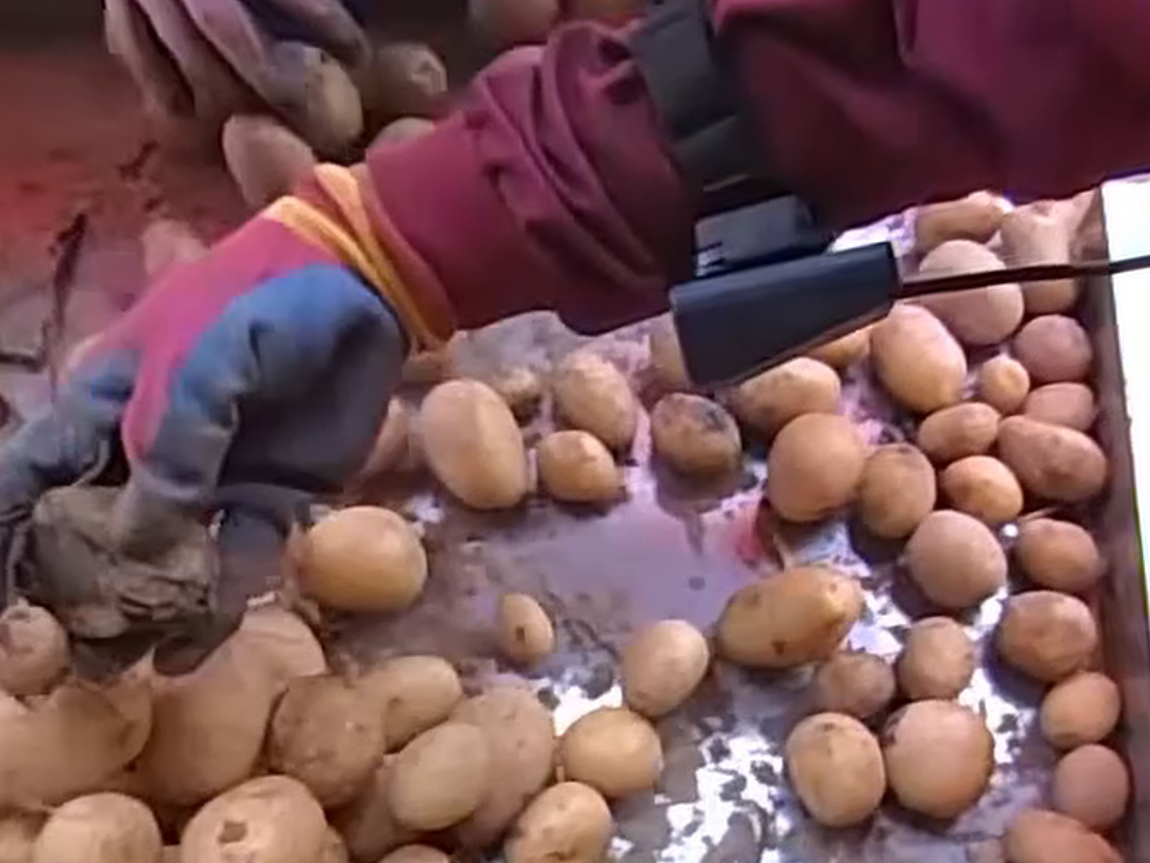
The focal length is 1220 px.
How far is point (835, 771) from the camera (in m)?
0.496
